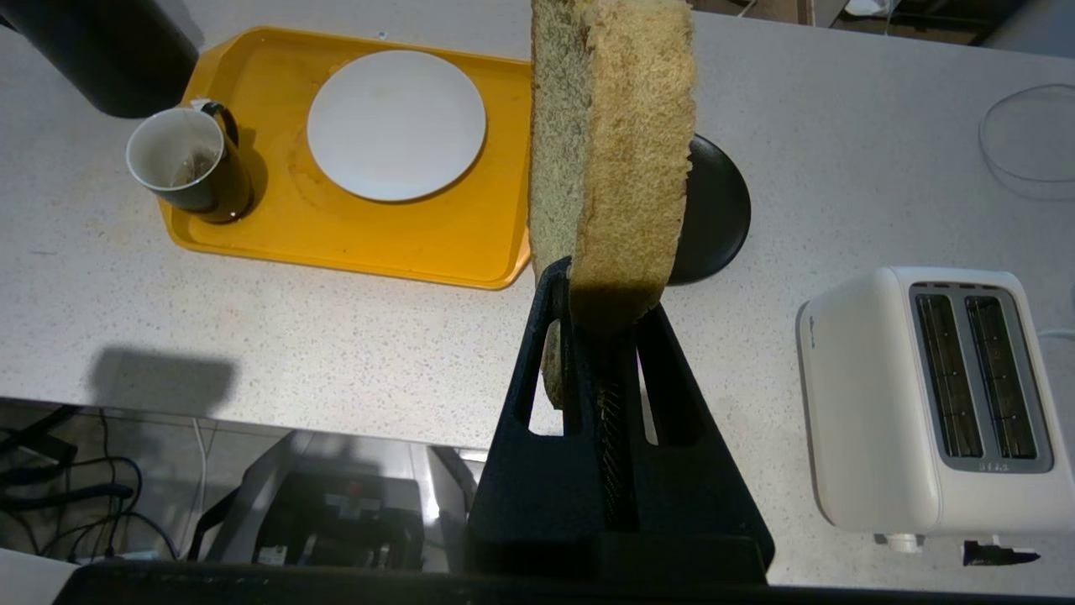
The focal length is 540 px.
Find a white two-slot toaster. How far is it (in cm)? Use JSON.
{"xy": [924, 395], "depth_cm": 42.1}
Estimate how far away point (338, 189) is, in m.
0.622
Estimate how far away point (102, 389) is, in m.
0.541
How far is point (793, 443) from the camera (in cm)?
56.6
